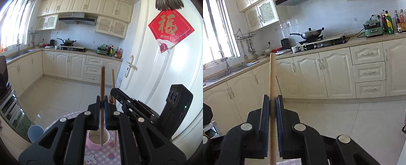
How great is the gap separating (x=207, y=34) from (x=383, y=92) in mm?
2646

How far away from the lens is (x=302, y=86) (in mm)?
2096

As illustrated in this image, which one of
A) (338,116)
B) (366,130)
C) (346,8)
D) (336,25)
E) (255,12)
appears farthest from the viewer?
(255,12)

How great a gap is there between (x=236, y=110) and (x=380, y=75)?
1744mm

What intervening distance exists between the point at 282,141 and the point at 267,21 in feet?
8.000

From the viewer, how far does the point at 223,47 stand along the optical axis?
2.069 meters

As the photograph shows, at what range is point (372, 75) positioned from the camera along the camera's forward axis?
5.117 feet

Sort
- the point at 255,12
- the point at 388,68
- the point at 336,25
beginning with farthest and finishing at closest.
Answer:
the point at 255,12
the point at 336,25
the point at 388,68

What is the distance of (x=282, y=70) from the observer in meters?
2.128

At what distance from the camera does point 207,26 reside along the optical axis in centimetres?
178.9

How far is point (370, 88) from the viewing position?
1.631m

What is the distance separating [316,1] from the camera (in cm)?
196.2

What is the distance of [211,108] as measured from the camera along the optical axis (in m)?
1.292

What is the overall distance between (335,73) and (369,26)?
0.709m

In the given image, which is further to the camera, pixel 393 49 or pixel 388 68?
pixel 388 68

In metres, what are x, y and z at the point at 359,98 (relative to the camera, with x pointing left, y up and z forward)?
(-0.720, -0.223, 1.761)

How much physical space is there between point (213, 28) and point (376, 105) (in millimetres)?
2648

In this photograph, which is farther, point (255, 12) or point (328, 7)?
point (255, 12)

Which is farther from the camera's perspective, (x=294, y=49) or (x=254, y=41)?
(x=254, y=41)

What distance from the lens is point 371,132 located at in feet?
4.035

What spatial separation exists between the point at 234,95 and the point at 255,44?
1345mm

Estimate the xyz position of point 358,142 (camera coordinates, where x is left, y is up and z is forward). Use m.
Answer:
(-0.517, -0.557, 1.178)

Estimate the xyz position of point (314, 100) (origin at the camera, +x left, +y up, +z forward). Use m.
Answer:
(-0.148, -0.256, 2.114)
